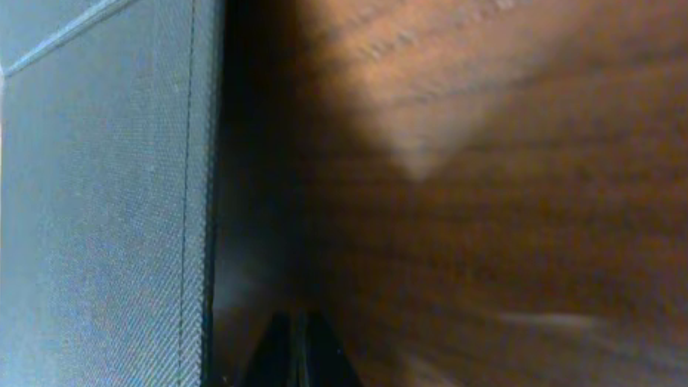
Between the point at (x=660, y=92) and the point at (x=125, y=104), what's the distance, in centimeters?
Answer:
8.4 centimeters.
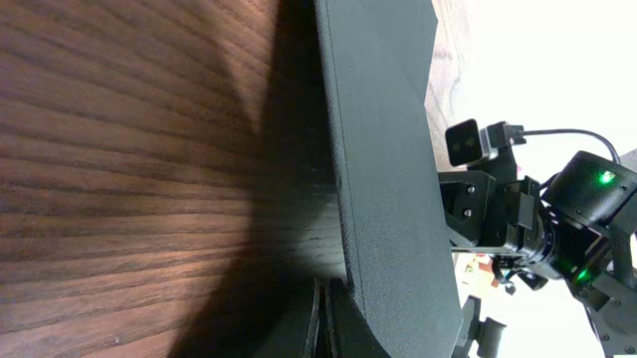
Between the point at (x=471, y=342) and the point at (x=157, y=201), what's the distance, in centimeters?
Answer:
254.7 centimeters.
